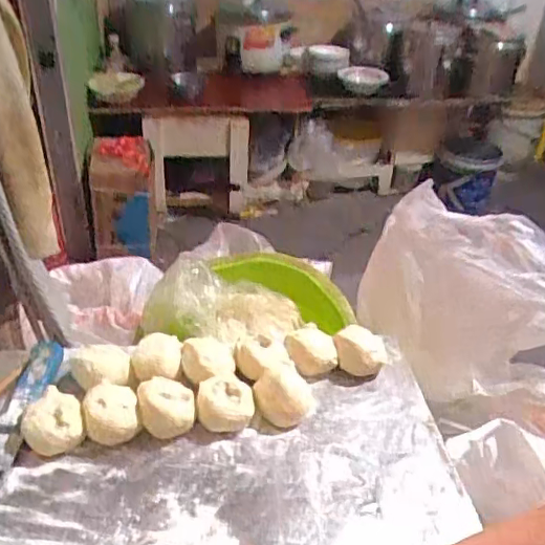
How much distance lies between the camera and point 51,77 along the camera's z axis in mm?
1662

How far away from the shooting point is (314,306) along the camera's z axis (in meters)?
1.09

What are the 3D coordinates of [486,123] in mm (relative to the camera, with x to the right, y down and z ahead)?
(875, -610, 2377)

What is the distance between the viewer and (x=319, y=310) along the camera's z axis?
3.572 ft

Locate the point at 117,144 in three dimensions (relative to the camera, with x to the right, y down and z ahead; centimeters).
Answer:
(-50.4, -41.8, 189.8)

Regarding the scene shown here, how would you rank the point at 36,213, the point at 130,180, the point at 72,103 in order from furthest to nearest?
the point at 130,180, the point at 72,103, the point at 36,213

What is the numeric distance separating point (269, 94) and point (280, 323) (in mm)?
1166

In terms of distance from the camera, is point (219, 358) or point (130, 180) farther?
point (130, 180)

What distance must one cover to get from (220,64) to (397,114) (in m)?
0.74

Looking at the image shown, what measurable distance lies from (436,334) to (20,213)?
731 mm

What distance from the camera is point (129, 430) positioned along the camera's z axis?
51.7 cm

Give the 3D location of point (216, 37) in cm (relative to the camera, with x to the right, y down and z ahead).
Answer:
(-20.4, -85.6, 211.9)

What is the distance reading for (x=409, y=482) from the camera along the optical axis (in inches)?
20.31

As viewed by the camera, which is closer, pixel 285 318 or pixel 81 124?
pixel 285 318

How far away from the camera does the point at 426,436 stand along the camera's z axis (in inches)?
21.99

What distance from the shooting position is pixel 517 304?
103.6 centimetres

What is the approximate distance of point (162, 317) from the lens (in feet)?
3.03

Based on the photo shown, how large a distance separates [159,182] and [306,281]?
45.85 inches

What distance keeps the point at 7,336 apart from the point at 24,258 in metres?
0.24

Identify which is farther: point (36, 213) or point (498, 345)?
point (498, 345)

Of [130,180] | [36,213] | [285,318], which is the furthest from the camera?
[130,180]

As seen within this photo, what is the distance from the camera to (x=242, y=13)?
177.4 centimetres

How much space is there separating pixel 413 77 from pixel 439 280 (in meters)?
1.77
